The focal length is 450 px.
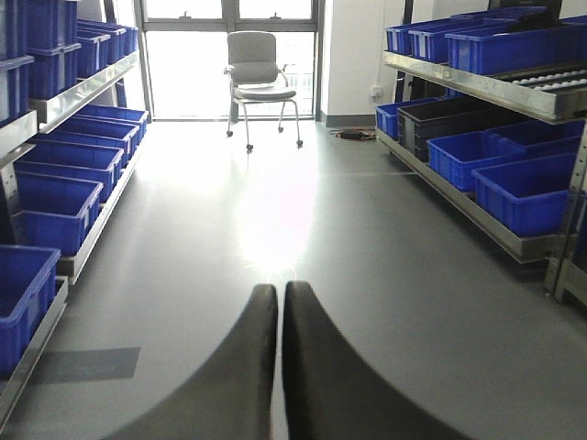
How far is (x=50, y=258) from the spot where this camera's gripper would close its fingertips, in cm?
135.3

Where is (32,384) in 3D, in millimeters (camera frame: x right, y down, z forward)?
(-743, 547, 1355)

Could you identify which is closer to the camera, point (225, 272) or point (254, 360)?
point (254, 360)

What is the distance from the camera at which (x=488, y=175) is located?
2032mm

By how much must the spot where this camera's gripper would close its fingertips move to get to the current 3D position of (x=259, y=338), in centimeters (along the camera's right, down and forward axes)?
(-0.5, -0.4, -3.3)

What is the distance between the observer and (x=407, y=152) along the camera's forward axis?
2836 millimetres

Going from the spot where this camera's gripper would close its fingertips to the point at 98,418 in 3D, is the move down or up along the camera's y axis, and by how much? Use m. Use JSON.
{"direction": "down", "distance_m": 0.566}

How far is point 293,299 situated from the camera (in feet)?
0.35

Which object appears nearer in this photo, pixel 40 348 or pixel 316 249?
pixel 40 348

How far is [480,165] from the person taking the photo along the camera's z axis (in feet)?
7.00

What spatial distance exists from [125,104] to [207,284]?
204.1cm

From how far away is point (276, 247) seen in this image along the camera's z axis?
7.001 feet

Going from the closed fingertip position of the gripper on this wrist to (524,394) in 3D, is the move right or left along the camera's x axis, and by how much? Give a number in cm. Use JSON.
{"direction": "right", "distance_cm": 69.2}

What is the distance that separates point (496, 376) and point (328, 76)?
10.669 feet

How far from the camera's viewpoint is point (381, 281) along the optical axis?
1.86 meters

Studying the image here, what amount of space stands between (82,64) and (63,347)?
1097 millimetres

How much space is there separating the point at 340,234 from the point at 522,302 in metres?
0.84

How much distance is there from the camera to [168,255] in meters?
2.06

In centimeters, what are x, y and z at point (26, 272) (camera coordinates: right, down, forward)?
(-74.6, 21.1, 132.7)

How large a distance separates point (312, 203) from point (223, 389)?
2535mm

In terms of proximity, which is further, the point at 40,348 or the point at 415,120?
the point at 415,120

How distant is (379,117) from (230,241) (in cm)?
169.1

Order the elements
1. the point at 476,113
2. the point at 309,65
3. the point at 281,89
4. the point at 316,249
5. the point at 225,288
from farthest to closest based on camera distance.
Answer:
the point at 309,65
the point at 281,89
the point at 476,113
the point at 316,249
the point at 225,288

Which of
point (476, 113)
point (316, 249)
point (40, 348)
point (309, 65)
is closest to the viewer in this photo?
point (40, 348)

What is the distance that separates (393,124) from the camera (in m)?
3.09

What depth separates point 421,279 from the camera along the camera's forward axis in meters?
1.88

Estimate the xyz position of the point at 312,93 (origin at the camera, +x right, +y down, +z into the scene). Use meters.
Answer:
(0.293, -1.091, 4.628)
